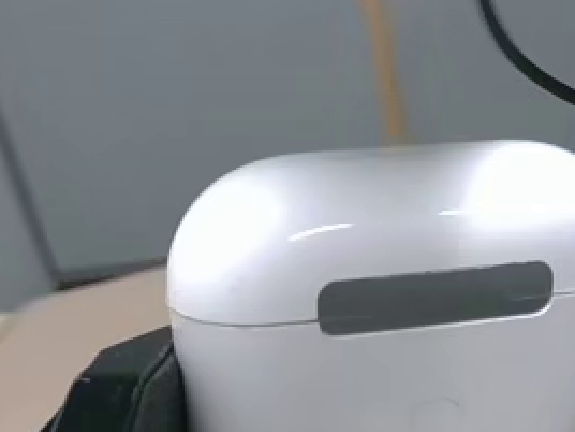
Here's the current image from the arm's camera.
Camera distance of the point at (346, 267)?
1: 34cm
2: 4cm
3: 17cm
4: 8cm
4
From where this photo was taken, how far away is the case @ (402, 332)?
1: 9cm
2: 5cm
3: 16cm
1
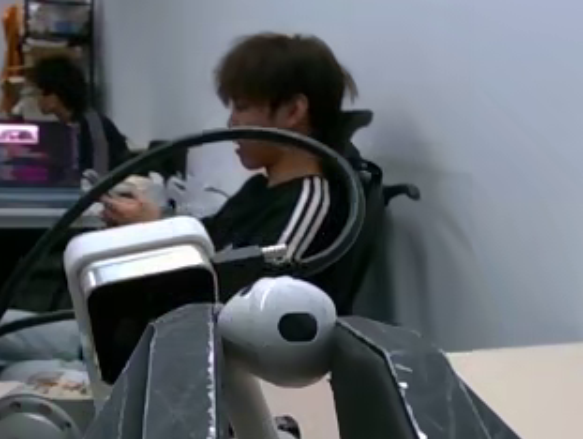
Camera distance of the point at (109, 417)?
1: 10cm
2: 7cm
2
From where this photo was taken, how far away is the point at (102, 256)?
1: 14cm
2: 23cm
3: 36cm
2
